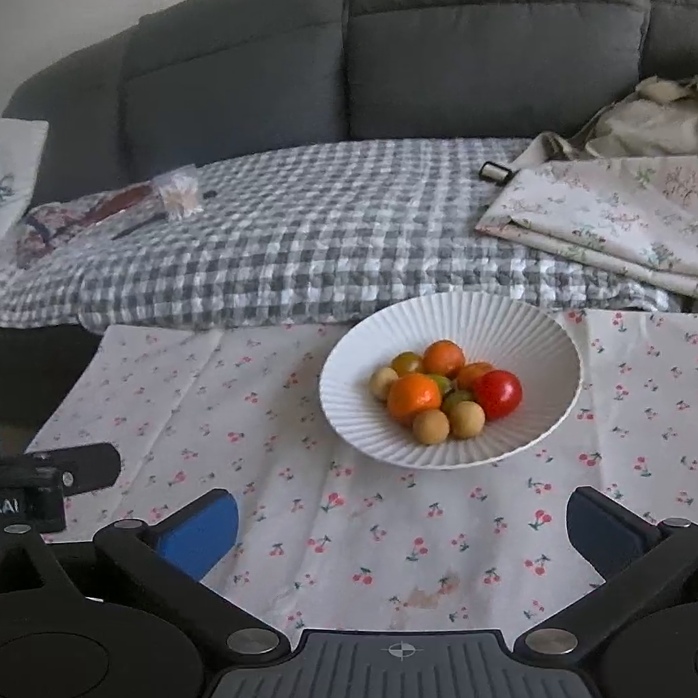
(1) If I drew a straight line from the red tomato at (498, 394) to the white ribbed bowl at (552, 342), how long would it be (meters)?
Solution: 0.082 m
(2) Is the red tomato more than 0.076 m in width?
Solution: no
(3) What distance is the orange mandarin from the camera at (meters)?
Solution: 0.384 m
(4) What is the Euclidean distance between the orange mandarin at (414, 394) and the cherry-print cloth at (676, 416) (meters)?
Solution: 0.217 m
